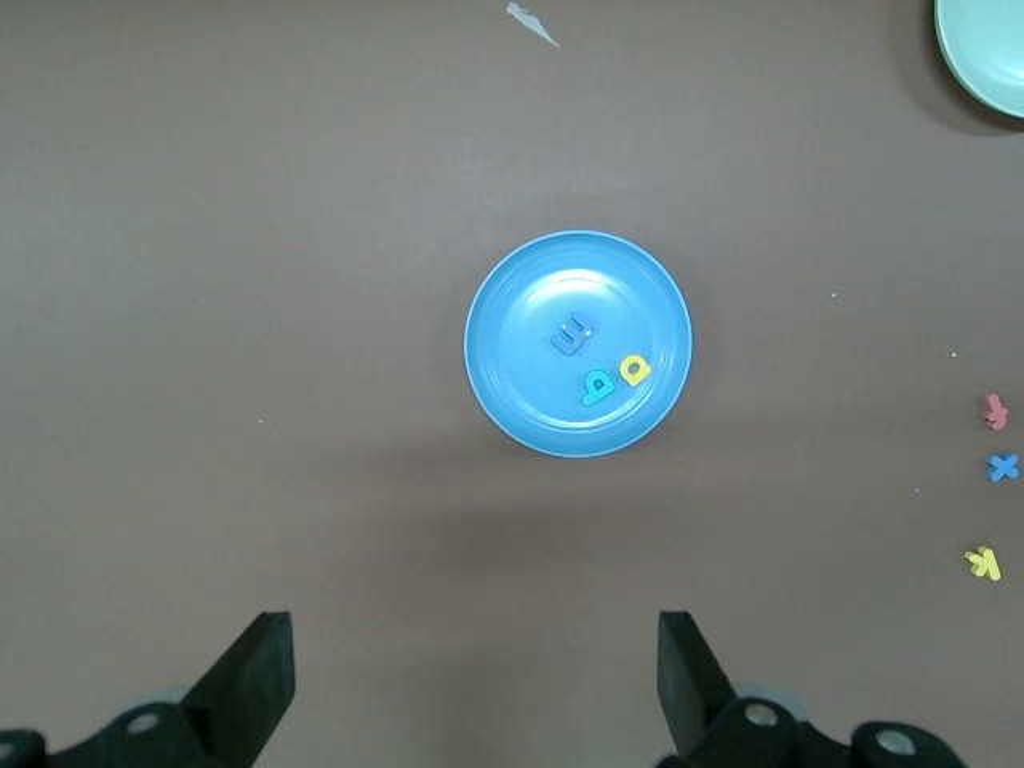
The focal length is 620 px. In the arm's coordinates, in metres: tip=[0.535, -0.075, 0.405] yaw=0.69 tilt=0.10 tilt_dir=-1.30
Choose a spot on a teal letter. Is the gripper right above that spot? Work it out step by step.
Teal letter: at (600, 384)
Spot straight below the gripper: (523, 380)
Gap right in the image ≈ 0.069 m
Gap up in the image ≈ -0.005 m
Image right, in the arm's axes = (cos(yaw), sin(yaw)) = (cos(0.69), sin(0.69)) = (0.771, 0.637)
Image up, in the arm's axes = (-sin(yaw), cos(yaw)) = (-0.637, 0.771)
Move = gap right * image right + gap up * image up = 0.069 * (0.771, 0.637) + (-0.005) * (-0.637, 0.771) = (0.056, 0.040) m
New position = tip + move = (0.535, -0.075) + (0.056, 0.040) = (0.591, -0.035) m
Distance to move = sqrt(0.056^2 + 0.040^2) = 0.069 m
Lined up (within 0.02 m)? 0.069 >= 0.02, so no
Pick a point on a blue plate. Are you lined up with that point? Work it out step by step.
Blue plate: at (525, 384)
Spot straight below the gripper: (523, 380)
Gap right in the image ≈ 0.001 m
Gap up in the image ≈ -0.003 m
Image right, in the arm's axes = (cos(yaw), sin(yaw)) = (cos(0.69), sin(0.69)) = (0.771, 0.637)
Image up, in the arm's axes = (-sin(yaw), cos(yaw)) = (-0.637, 0.771)
Move = gap right * image right + gap up * image up = 0.001 * (0.771, 0.637) + (-0.003) * (-0.637, 0.771) = (0.003, -0.002) m
New position = tip + move = (0.535, -0.075) + (0.003, -0.002) = (0.538, -0.077) m
Distance to move = sqrt(0.003^2 + (-0.002)^2) = 0.004 m
Lined up (within 0.02 m)? 0.004 < 0.02, so yes
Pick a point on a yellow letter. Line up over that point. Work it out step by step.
Yellow letter: at (634, 370)
Spot straight below the gripper: (523, 380)
Gap right in the image ≈ 0.099 m
Gap up in the image ≈ 0.008 m
Image right, in the arm's axes = (cos(yaw), sin(yaw)) = (cos(0.69), sin(0.69)) = (0.771, 0.637)
Image up, in the arm's axes = (-sin(yaw), cos(yaw)) = (-0.637, 0.771)
Move = gap right * image right + gap up * image up = 0.099 * (0.771, 0.637) + 0.008 * (-0.637, 0.771) = (0.071, 0.069) m
New position = tip + move = (0.535, -0.075) + (0.071, 0.069) = (0.606, -0.006) m
Distance to move = sqrt(0.071^2 + 0.069^2) = 0.099 m
Already lined up (within 0.02 m)? 0.099 >= 0.02, so no
